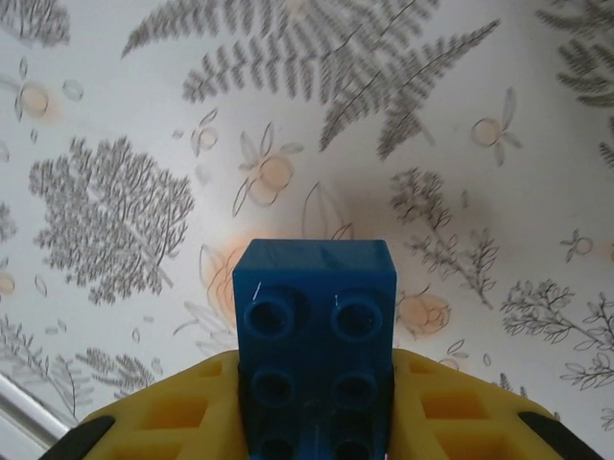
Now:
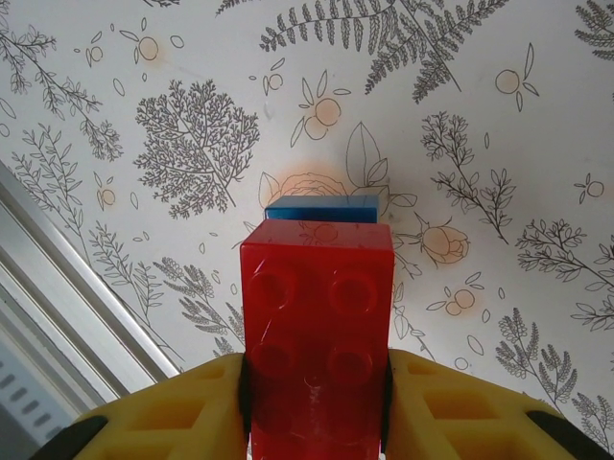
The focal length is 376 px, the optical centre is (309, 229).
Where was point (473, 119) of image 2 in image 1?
[448, 175]
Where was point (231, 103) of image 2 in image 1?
[154, 165]
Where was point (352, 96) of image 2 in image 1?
[305, 153]
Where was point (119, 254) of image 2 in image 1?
[29, 349]
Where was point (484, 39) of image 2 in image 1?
[456, 84]
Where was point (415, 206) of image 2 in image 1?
hidden
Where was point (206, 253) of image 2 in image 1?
[142, 341]
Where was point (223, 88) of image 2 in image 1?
[141, 147]
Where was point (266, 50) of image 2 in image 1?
[192, 100]
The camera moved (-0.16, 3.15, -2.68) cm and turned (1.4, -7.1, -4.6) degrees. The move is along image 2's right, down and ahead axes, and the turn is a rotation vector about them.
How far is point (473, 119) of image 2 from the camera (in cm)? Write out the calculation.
Same point in image 1: (448, 175)
Lens distortion: small
Corrected for the turn = (448, 175) rotated by (-1.4, 7.1, 4.6) degrees = (507, 195)
Disparity in y = 195 - 119 = 76 px
Pixels from centre = 195 - 229 = -34 px
Depth = (focal length · move down - pixels from centre · move ahead) / disparity = (376 · 3.15 - (-34) · (-2.68)) / 76 = (1184.4 - 91.12) / 76 = 1093.28 / 76 = 14.4 cm
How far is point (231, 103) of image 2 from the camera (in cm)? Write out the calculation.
Same point in image 1: (154, 165)
Lens distortion: small
Corrected for the turn = (154, 165) rotated by (-1.4, 7.1, 4.6) degrees = (212, 167)
Disparity in y = 167 - 103 = 64 px
Pixels from centre = 167 - 229 = -62 px
Depth = (focal length · move down - pixels from centre · move ahead) / disparity = (376 · 3.15 - (-62) · (-2.68)) / 64 = (1184.4 - 166.16) / 64 = 1018.24 / 64 = 15.9 cm
